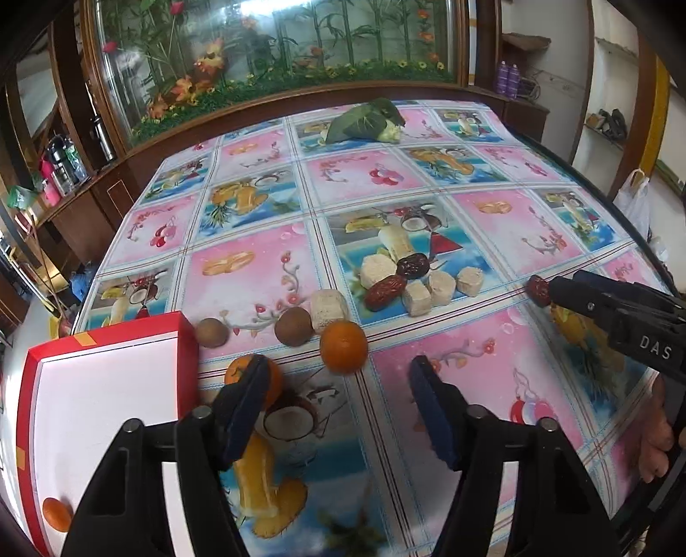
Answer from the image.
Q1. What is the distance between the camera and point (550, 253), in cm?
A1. About 20.6 cm from the camera.

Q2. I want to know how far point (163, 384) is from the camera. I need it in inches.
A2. The depth is 6.0 in.

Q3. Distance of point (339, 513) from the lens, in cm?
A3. Roughly 10.5 cm.

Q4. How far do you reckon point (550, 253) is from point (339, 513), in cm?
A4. Somewhere around 28.5 cm.

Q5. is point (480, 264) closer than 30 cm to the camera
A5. yes

